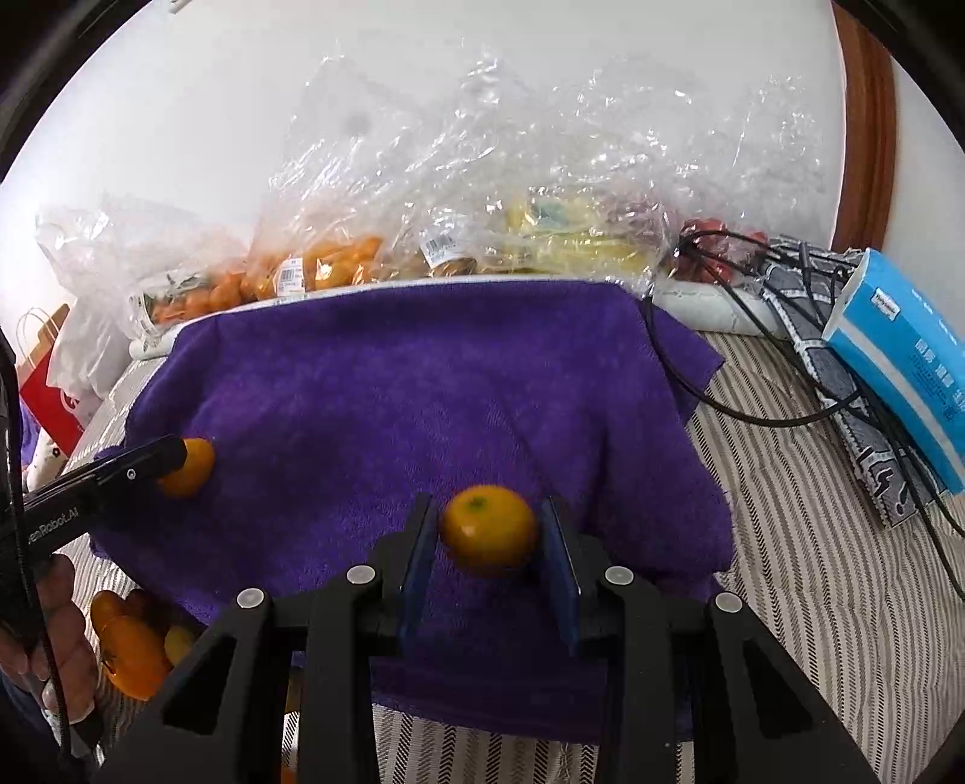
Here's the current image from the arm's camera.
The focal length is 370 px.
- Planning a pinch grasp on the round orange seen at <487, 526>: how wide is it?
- Close to 2.9cm.
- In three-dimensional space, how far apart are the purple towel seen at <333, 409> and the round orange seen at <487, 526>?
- 13.4cm or so.
